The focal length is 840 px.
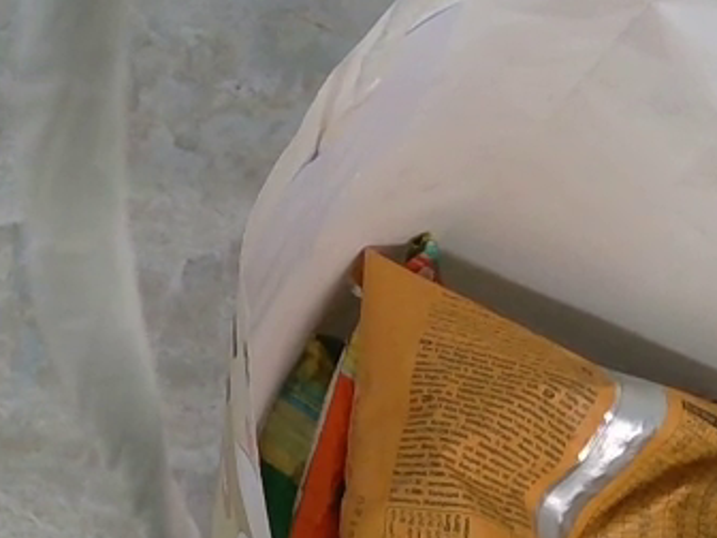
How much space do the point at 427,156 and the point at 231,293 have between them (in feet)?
0.653

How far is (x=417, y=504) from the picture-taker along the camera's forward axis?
0.606 ft

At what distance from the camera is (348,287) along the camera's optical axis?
246 millimetres

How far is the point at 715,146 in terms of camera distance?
0.572ft

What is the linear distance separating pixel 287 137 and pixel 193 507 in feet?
0.603

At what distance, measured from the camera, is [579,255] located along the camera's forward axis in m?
0.241

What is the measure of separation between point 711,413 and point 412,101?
125mm

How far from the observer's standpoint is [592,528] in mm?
220

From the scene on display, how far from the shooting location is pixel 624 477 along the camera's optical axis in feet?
0.718

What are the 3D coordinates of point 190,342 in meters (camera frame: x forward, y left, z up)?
(0.368, 0.074, -0.033)

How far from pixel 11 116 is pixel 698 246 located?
1.007 feet

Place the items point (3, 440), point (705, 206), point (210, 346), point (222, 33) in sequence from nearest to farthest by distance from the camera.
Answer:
1. point (705, 206)
2. point (3, 440)
3. point (210, 346)
4. point (222, 33)

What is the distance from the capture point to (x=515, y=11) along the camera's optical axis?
5.89 inches

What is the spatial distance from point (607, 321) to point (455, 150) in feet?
0.323

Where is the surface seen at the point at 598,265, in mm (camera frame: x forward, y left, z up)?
(241, -69, 1)

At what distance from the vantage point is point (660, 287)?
9.27 inches

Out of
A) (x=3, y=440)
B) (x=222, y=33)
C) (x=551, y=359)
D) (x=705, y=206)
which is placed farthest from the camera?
(x=222, y=33)

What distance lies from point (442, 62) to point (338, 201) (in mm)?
34

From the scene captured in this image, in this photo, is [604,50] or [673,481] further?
[673,481]

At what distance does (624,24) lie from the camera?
0.154m

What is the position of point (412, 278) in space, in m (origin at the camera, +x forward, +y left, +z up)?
(0.230, -0.015, -0.003)

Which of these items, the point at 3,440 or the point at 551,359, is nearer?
the point at 551,359

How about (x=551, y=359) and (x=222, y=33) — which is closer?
(x=551, y=359)
